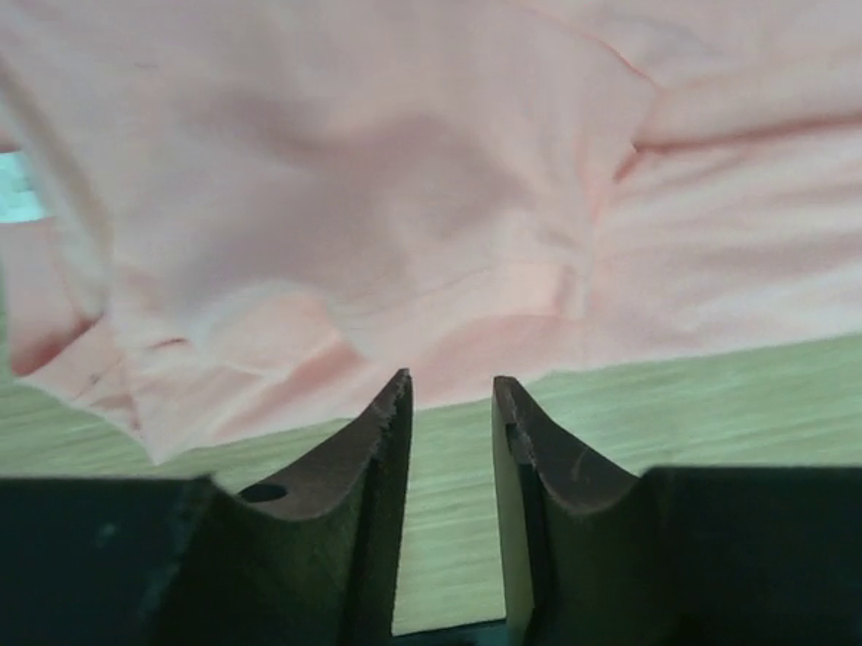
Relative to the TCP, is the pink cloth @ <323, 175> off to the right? nope
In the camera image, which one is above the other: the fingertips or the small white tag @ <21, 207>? the small white tag @ <21, 207>
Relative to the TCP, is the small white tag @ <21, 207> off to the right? nope
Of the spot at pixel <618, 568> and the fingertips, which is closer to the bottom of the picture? the spot at pixel <618, 568>
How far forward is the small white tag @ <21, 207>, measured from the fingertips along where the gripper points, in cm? 8.1cm
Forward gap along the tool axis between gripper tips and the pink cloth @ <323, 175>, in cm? 9.4cm
